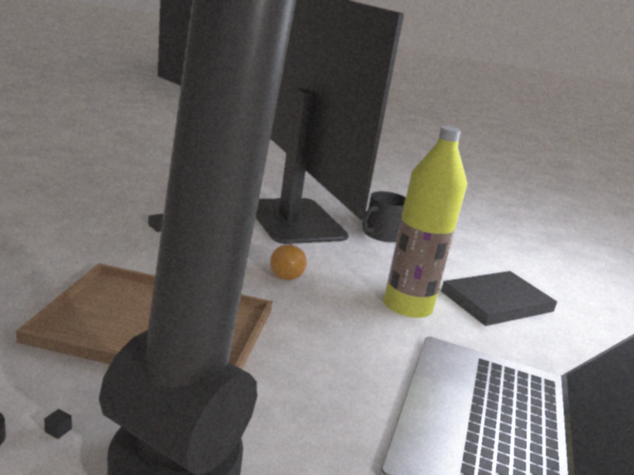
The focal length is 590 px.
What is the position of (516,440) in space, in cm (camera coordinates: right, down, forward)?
(24.5, 24.9, 71.6)

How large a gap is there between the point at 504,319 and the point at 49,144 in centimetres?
117.0

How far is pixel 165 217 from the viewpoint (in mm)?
502

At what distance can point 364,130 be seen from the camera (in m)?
0.978

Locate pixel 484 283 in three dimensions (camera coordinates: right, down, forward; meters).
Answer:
(0.309, 0.084, 1.080)

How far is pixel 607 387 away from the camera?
0.750 m

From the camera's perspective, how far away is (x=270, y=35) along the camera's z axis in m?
0.448

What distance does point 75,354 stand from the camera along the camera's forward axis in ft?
2.503

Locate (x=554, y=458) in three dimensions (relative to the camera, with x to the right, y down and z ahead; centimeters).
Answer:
(28.3, 26.4, 69.7)

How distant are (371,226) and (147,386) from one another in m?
0.773

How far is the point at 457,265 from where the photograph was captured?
3.906 ft

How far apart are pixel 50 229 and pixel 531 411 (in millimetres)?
859

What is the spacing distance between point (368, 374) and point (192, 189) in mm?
444

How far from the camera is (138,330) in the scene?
82.9cm

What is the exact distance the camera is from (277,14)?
1.463ft

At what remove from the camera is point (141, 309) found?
87.7 centimetres

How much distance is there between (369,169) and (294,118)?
0.910 feet

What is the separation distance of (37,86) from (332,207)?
4.109 feet
